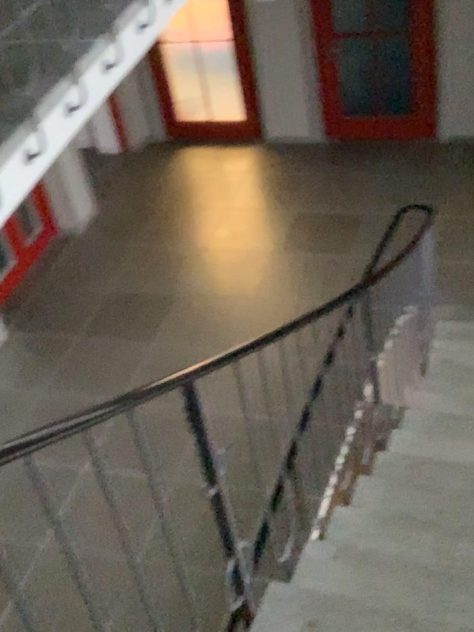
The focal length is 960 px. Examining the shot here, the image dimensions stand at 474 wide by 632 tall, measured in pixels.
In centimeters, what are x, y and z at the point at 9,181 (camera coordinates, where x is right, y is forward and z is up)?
(-60, 254, 35)

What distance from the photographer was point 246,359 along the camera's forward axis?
8.00ft

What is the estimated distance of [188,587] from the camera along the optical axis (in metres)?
2.27

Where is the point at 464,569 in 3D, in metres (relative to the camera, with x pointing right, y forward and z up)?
(0.71, 2.96, -0.79)

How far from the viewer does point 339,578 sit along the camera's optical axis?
2.85m

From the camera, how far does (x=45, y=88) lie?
281 cm

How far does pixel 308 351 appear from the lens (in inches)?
115

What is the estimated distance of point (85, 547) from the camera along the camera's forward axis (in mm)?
1818

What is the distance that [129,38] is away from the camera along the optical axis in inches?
127

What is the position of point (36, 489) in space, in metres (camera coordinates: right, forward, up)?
(-0.34, 1.63, -0.30)

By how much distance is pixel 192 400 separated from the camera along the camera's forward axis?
7.07 feet

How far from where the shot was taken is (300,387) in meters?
2.87
